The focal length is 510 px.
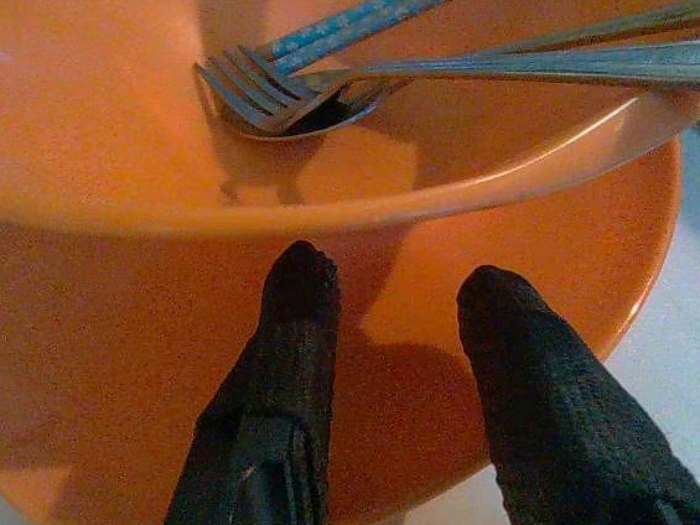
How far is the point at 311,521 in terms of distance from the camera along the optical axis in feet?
0.213

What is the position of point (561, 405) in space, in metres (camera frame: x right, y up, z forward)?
(0.027, -0.018, 0.063)

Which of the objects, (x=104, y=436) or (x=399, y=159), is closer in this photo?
(x=104, y=436)

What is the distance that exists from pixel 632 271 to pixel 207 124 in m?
0.124

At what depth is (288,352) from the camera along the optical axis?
70 millimetres

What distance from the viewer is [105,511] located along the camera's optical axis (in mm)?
87

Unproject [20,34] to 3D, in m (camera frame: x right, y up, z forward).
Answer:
(-0.079, 0.055, 0.121)

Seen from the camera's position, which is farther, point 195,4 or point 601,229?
point 195,4

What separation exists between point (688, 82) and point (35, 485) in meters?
0.120

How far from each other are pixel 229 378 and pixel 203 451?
1.0 centimetres

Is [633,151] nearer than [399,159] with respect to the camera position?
Yes

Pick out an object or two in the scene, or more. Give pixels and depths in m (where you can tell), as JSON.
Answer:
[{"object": "fork", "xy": [250, 92], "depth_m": 0.158}, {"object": "orange plate", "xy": [542, 239]}]

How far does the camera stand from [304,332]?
0.074 meters

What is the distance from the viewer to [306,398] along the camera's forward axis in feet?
0.213

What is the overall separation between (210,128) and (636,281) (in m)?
0.124

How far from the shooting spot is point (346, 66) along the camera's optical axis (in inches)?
6.31

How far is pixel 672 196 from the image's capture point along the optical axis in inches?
4.26

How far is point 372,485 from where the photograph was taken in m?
0.084
